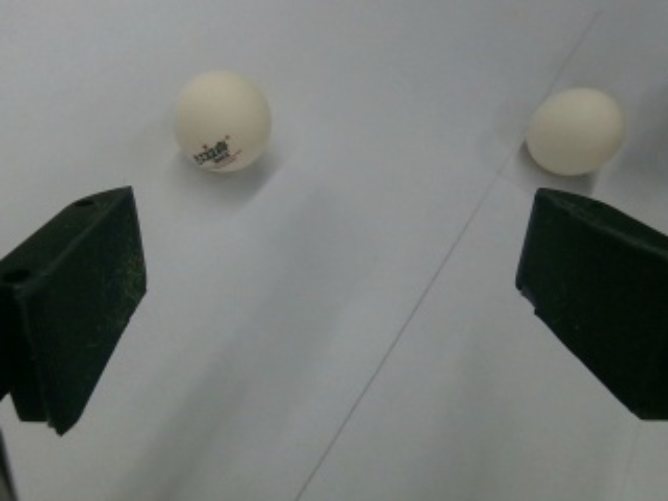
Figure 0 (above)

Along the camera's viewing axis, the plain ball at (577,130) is 206 millimeters out.
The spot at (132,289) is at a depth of 94 millimeters.
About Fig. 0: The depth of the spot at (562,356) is 186 millimeters.
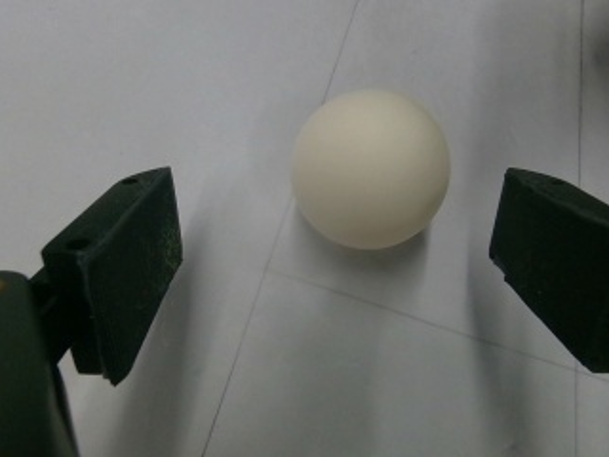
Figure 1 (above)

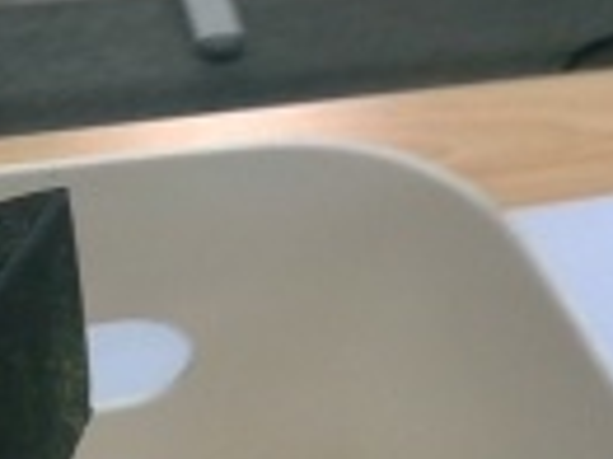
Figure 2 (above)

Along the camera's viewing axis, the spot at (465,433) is 184 millimeters out.
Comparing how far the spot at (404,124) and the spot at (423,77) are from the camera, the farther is the spot at (423,77).
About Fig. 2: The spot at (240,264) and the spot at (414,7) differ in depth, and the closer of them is the spot at (240,264).
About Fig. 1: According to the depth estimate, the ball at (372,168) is 89 millimeters from the camera.
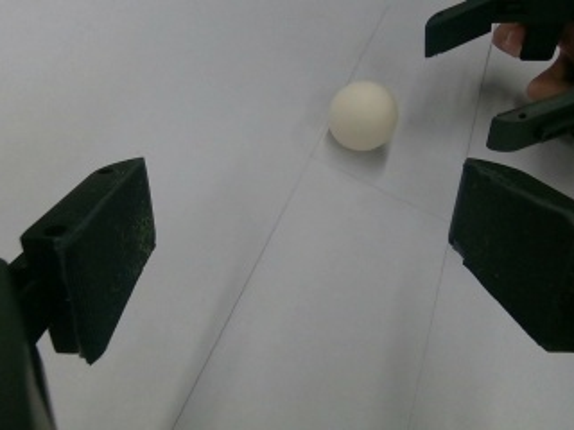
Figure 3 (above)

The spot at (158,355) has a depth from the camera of 163 millimeters.
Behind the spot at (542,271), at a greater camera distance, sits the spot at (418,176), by 181 millimeters.
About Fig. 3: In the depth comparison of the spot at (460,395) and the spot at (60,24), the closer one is the spot at (460,395).
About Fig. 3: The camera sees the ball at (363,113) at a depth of 214 millimeters.
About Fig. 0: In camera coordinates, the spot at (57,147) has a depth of 181 millimeters.
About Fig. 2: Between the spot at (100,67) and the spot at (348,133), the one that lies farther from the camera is the spot at (100,67).
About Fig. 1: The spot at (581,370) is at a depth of 116 millimeters.
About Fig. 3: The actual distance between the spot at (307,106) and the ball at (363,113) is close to 52 millimeters.
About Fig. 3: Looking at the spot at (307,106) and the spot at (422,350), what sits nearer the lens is the spot at (422,350).
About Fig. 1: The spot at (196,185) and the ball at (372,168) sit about 56 millimeters from each other.
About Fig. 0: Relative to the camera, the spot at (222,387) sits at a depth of 151 millimeters.
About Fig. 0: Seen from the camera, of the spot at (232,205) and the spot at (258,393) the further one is the spot at (232,205).
